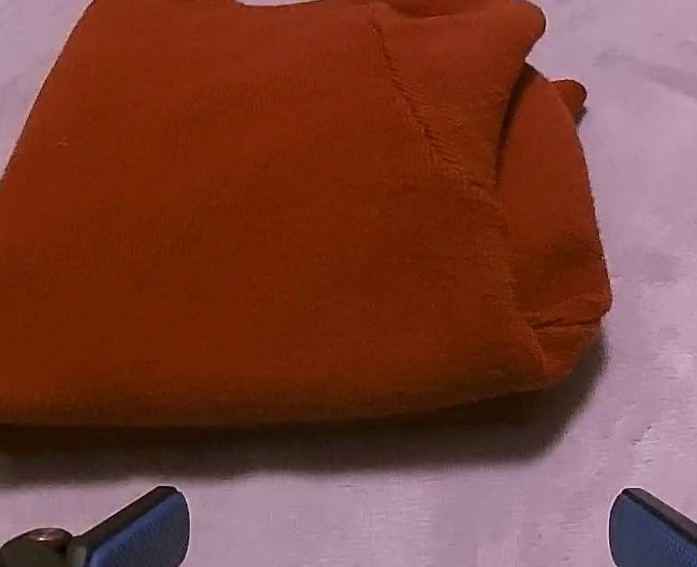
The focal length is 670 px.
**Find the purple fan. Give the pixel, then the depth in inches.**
I can't see the purple fan here.

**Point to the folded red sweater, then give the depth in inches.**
<282, 207>, 8.7 in

